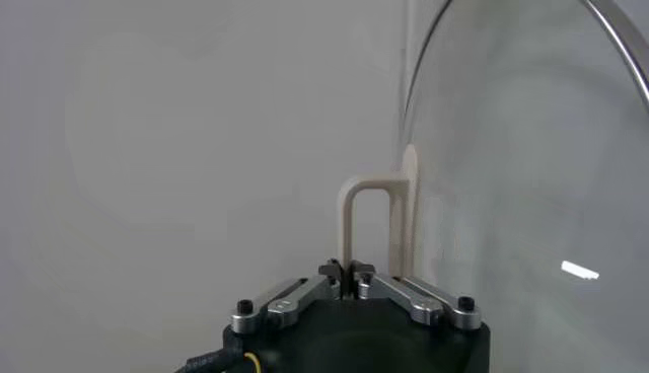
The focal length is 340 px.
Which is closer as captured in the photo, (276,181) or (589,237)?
(589,237)

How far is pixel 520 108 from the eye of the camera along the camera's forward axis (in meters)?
0.200

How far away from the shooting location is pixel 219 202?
63.2 cm

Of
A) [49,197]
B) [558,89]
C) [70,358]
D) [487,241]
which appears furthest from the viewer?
[70,358]

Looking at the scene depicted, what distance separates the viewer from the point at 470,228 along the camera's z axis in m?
0.278

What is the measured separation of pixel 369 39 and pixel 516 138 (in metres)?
0.421

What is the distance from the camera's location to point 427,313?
0.153m

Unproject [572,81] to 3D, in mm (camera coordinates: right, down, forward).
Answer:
(117, -52, 156)

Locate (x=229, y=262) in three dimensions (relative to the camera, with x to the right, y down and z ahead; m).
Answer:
(-0.187, 0.138, 0.659)

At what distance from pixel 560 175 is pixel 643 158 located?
0.044m

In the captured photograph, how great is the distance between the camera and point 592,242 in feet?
0.469

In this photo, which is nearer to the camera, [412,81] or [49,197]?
[412,81]

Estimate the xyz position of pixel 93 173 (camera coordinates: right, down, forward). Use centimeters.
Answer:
(-43.5, -3.4, 62.6)

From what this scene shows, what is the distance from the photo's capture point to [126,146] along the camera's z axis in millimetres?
612

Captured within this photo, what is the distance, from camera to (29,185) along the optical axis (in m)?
0.633

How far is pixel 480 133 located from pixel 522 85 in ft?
0.206

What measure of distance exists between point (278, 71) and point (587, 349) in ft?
1.795

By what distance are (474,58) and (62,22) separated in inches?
25.92

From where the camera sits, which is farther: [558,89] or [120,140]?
[120,140]

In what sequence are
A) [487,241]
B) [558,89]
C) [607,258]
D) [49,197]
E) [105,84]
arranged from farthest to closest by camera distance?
[49,197] → [105,84] → [487,241] → [558,89] → [607,258]

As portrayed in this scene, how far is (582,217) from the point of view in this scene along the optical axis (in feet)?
0.489

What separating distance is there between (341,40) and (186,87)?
282 mm

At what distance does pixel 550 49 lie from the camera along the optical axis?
0.172 meters
